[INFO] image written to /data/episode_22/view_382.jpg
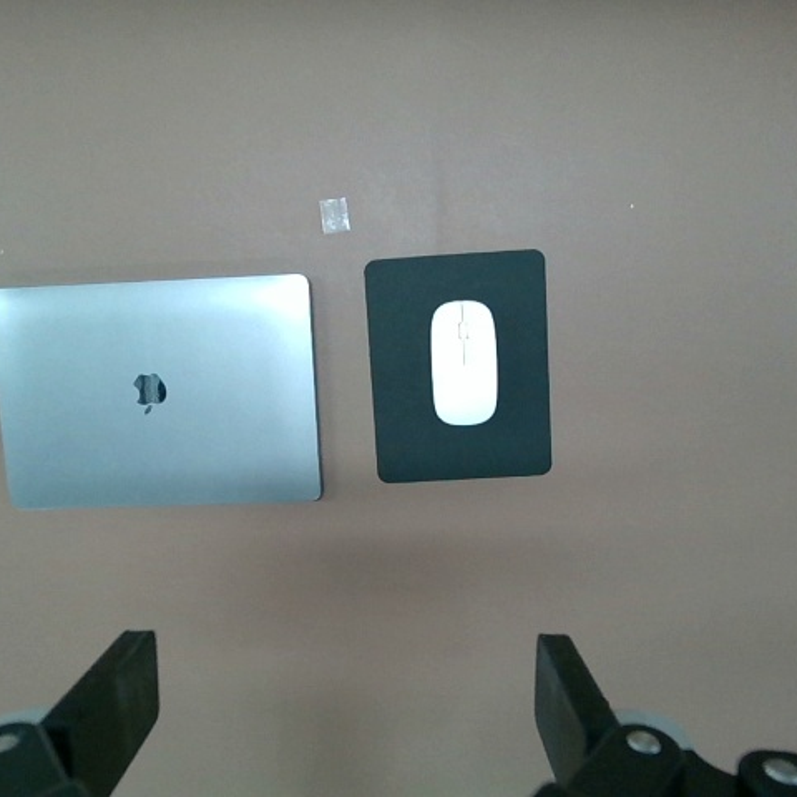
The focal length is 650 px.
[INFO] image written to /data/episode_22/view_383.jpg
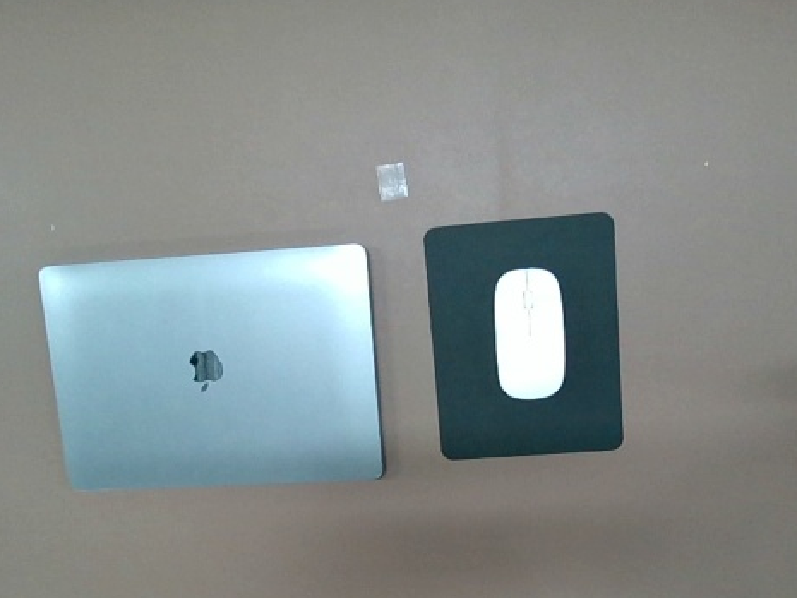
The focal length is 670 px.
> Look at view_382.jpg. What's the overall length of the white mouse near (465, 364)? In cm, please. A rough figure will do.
11 cm
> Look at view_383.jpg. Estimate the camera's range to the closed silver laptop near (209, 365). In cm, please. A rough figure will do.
60 cm
